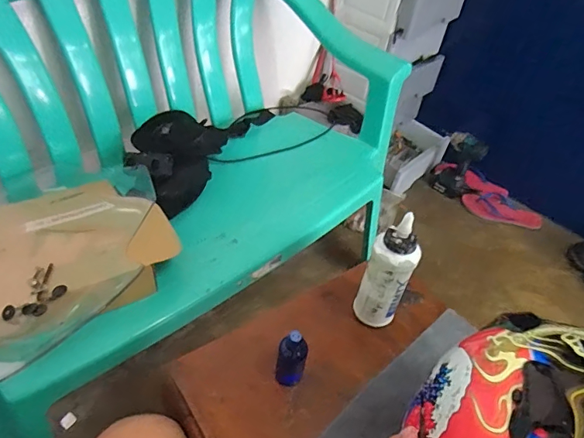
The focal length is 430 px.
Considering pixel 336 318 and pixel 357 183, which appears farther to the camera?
pixel 357 183

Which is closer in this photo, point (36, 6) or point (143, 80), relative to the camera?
point (36, 6)

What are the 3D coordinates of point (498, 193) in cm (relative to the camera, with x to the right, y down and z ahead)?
(74.2, -9.3, 155.8)

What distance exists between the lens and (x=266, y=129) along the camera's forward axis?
114.1 cm

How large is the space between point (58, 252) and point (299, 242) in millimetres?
427

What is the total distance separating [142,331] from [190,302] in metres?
0.087

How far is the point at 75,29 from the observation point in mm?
907

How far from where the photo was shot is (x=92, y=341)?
0.651 metres

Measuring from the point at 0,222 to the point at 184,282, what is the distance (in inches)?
12.08

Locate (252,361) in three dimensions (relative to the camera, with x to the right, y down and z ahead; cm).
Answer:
(-5.2, 19.1, 58.0)

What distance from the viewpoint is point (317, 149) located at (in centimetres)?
111.4

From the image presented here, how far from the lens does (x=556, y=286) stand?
4.440ft

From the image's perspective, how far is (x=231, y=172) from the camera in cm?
101.7

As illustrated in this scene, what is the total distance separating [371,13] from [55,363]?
1226 millimetres

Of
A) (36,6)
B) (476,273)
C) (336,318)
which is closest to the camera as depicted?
(336,318)

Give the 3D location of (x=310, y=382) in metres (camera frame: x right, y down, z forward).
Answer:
(0.024, 0.215, 0.570)

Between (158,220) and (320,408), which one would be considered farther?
(158,220)

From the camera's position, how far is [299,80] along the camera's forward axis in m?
1.481

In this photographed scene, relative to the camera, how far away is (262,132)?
1129mm

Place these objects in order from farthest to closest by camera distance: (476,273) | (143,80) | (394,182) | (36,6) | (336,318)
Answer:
(394,182), (476,273), (143,80), (36,6), (336,318)

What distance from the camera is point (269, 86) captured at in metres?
1.390

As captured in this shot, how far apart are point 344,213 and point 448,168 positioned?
805 millimetres

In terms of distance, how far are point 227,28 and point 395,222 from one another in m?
0.823
